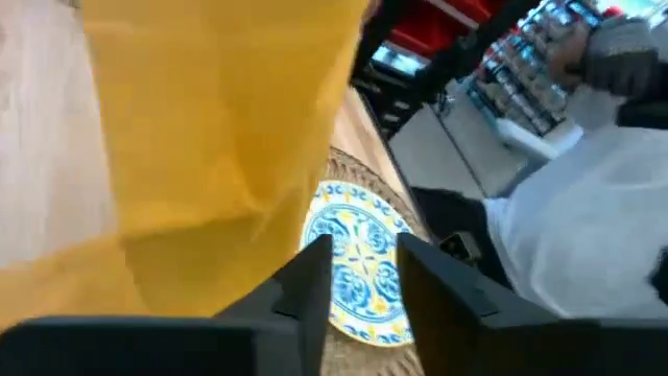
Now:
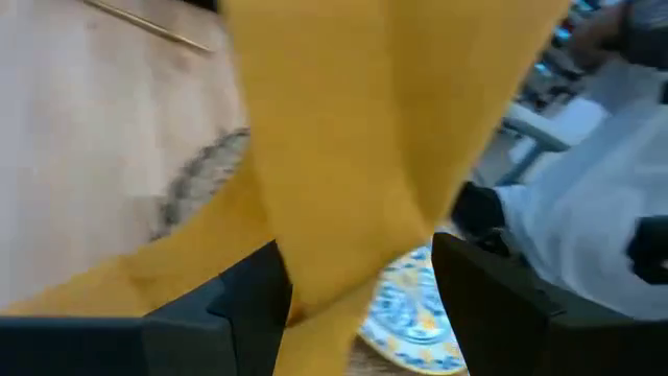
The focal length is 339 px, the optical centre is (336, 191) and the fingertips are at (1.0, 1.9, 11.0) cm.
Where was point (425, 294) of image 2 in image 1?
[381, 282]
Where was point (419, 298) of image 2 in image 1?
[375, 285]
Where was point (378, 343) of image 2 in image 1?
[331, 315]
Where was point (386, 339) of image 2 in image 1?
[338, 313]
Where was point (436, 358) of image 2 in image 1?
[382, 334]
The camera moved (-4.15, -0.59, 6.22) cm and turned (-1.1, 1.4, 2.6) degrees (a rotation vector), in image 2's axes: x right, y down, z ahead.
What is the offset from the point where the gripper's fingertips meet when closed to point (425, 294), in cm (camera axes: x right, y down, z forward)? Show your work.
In image 1: (381, 282)
Lens distortion: small
Without the rotation = (381, 282) rotated by (1.1, -1.4, -2.6) degrees = (376, 273)
Parallax in x = 376 - 425 = -49 px
Pixels from centre = 376 - 336 = 40 px
Depth = (focal length × move right - pixels from centre × move ahead) / parallax = (339 × (-4.15) - 40 × 6.22) / (-49) = (-1406.85 - 248.8) / (-49) = -1655.65 / (-49) = 33.8 cm
Right of the camera = (x - centre x) × depth / focal length = (425 - 336) × 33.8 / 339 = 8.9 cm
Down from the camera = (y - centre y) × depth / focal length = (294 - 191) × 33.8 / 339 = 10.3 cm
Offset = (right, down, depth) - fingertips = (8.9, 10.3, 33.8) - (1.0, 1.9, 11.0) = (7.9, 8.4, 22.8) cm
Between the fingers? no
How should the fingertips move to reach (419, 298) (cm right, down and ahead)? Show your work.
In image 1: (375, 285)
Lens distortion: small
Without the rotation = (375, 285) rotated by (1.1, -1.4, -2.6) degrees = (370, 276)
Parallax in x = 370 - 419 = -49 px
Pixels from centre = 370 - 336 = 34 px
Depth = (focal length × move right - pixels from centre × move ahead) / parallax = (339 × (-4.15) - 34 × 6.22) / (-49) = (-1406.85 - 211.48) / (-49) = -1618.33 / (-49) = 33.0 cm
Right of the camera = (x - centre x) × depth / focal length = (419 - 336) × 33.0 / 339 = 8.1 cm
Down from the camera = (y - centre y) × depth / focal length = (298 - 191) × 33.0 / 339 = 10.4 cm
Offset = (right, down, depth) - fingertips = (8.1, 10.4, 33.0) - (1.0, 1.9, 11.0) = (7.1, 8.5, 22.0) cm
Between the fingers? no
